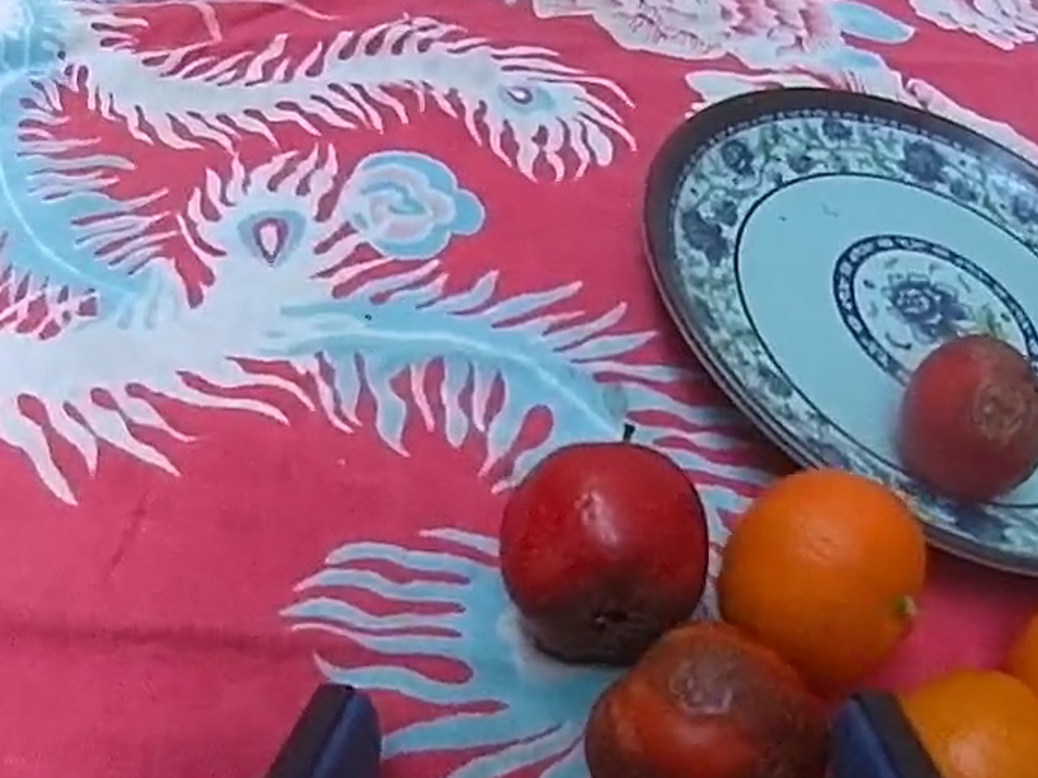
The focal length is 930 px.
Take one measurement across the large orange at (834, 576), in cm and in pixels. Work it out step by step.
True size ≈ 3.1 cm
Endpoints: (748, 508), (907, 633)
Size in pixels = √((907 - 748)² + (633 - 508)²) = 202 px
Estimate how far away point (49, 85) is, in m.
0.196
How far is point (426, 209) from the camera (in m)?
0.196
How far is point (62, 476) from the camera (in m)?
0.141
